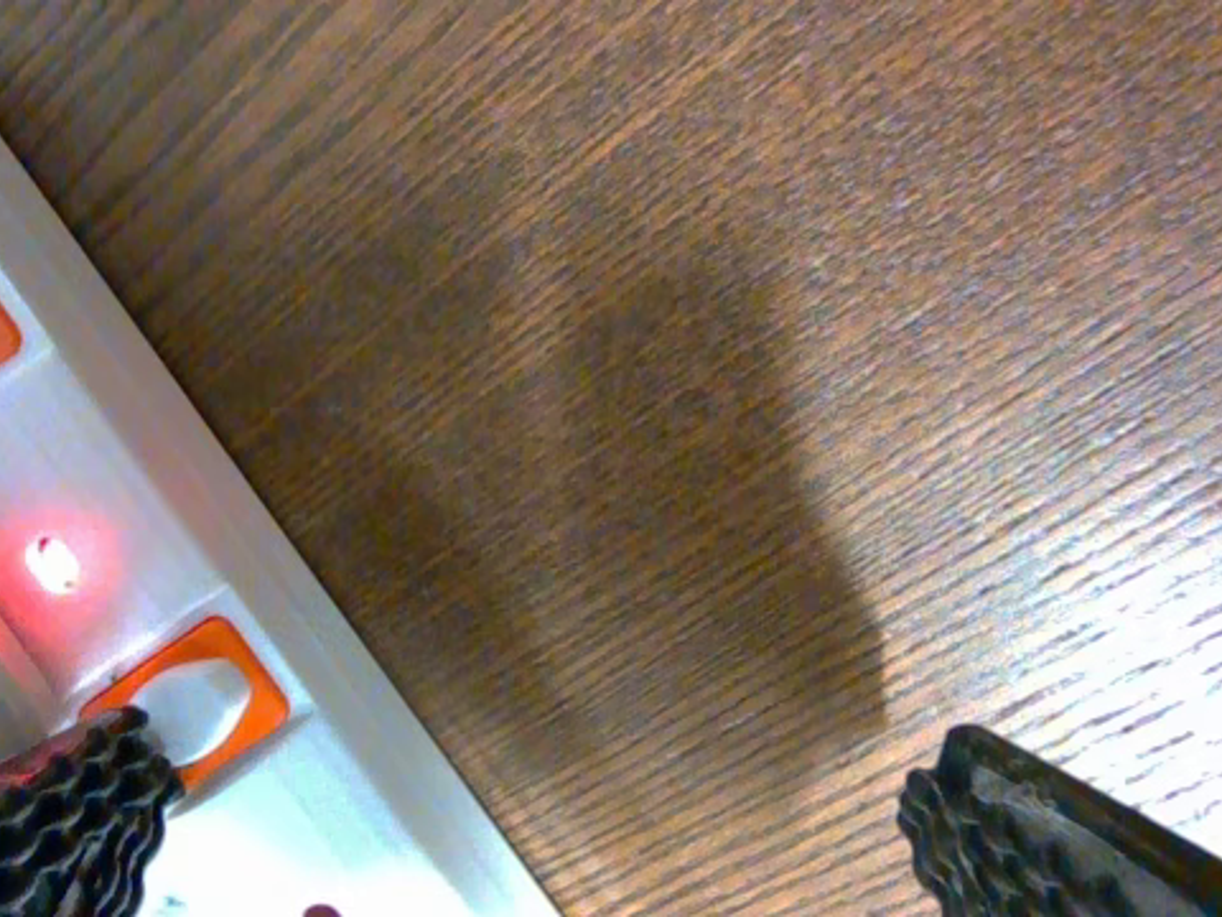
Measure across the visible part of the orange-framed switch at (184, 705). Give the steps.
Real size ~ 1.6 cm
Edges: (148, 658), (230, 765)
Size in the image = sqrt((230 - 148)**2 + (765 - 658)**2) = 135 px
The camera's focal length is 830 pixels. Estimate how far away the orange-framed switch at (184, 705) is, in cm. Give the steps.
Depth = focal length * real size / size in the image = 830 * 1.6 / 135 = 9.8 cm
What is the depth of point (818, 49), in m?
0.095
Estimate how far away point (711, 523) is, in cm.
10.8
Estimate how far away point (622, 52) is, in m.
0.099
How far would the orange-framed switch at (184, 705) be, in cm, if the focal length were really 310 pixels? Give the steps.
Depth = focal length * real size / size in the image = 310 * 1.6 / 135 = 3.7 cm
